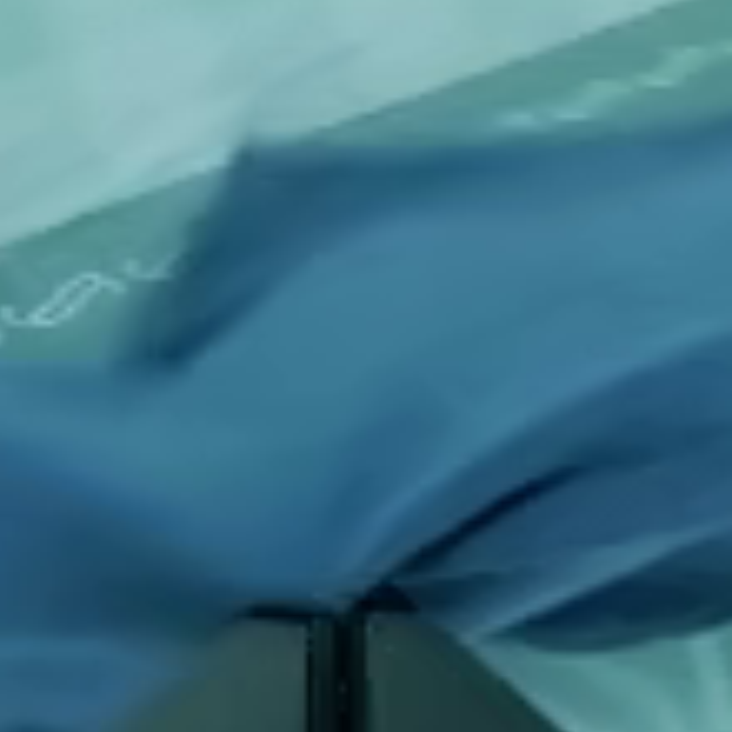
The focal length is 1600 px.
From the viewpoint of this photo, pixel (169, 49) is 0.409 m away.
Pixel (509, 116) is at a depth of 0.452 m.
In the depth comparison of pixel (116, 329) and pixel (568, 89), the closer one is pixel (116, 329).
The distance from the camera to pixel (209, 176) is 0.411 m.
The vector from pixel (209, 176) to pixel (169, 49) has a length of 0.034 m.
